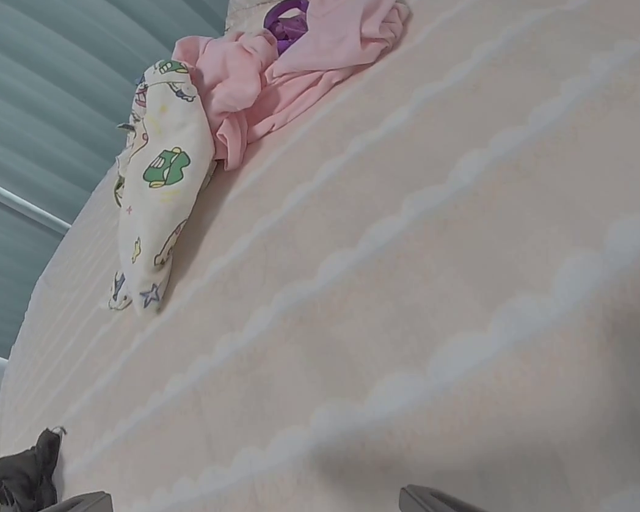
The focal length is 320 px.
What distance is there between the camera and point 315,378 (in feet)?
0.476

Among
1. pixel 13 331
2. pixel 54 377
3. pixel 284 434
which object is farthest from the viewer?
pixel 13 331

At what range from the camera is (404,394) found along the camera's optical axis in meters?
0.120

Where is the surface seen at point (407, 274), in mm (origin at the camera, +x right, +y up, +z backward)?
(41, -7, -151)

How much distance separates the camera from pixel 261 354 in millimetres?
171

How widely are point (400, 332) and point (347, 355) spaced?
0.089ft

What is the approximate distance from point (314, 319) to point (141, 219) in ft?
0.614

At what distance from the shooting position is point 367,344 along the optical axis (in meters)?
0.141

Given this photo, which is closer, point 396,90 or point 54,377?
point 396,90

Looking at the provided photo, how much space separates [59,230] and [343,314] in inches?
76.85

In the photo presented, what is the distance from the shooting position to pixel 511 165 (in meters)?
0.151

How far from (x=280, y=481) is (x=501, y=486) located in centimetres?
9.4

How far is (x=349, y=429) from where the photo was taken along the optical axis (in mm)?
122

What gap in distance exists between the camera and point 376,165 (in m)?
0.203

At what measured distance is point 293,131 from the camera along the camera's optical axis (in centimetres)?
29.2

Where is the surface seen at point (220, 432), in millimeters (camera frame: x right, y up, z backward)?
(-55, -100, -155)

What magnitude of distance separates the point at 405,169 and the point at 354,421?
139mm

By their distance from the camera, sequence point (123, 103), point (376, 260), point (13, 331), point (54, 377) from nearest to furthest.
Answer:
point (376, 260), point (54, 377), point (123, 103), point (13, 331)

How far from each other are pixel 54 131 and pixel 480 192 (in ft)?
5.769

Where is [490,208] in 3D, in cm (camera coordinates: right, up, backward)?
(7.9, 2.4, -14.6)

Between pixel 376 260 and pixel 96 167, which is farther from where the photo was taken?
pixel 96 167

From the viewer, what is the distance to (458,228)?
14.9cm
